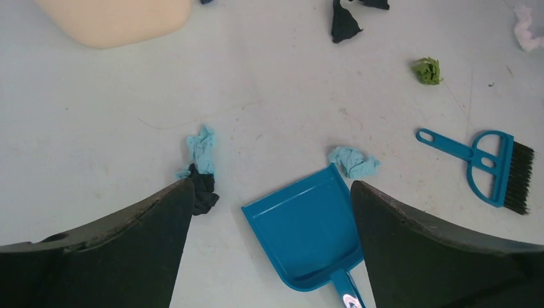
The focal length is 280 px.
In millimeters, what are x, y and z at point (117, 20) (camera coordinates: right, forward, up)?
(-202, 352, 173)

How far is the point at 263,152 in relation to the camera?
35.5cm

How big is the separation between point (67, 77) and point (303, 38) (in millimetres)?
340

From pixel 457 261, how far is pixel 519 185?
16.05 inches

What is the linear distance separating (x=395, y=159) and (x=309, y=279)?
7.42 inches

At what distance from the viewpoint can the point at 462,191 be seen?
1.162ft

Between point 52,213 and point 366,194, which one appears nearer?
point 366,194

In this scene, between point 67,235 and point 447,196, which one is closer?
point 67,235

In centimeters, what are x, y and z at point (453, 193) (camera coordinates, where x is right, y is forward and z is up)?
(23.2, 35.2, -4.9)

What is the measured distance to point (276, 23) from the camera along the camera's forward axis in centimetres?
42.8

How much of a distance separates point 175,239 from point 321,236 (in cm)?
22.9

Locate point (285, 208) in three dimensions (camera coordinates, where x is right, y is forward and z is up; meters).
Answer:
(0.014, 0.331, -0.064)

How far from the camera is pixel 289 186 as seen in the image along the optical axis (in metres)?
0.340

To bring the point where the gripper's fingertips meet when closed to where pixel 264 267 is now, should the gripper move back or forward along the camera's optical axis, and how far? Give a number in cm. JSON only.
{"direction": "forward", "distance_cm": 16.0}

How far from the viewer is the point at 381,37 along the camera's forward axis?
1.413ft

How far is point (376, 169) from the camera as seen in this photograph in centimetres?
35.5

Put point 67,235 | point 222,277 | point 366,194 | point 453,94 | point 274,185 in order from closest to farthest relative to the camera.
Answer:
point 67,235 → point 366,194 → point 222,277 → point 274,185 → point 453,94

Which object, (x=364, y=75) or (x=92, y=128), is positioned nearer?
(x=92, y=128)

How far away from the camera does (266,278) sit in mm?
306

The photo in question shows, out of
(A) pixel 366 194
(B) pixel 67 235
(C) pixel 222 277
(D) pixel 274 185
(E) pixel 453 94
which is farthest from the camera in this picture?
(E) pixel 453 94

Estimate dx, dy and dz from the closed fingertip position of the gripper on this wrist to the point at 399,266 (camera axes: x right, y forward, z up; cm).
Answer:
(4.4, -5.7, -2.0)

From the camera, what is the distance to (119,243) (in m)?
0.081

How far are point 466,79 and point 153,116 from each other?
1.503 ft

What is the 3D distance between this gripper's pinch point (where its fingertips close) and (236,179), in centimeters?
19.7

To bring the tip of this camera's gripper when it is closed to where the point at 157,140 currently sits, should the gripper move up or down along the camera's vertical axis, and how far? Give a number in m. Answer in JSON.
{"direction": "up", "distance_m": 0.036}

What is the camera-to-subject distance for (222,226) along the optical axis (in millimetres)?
322

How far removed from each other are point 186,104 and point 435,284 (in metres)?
0.355
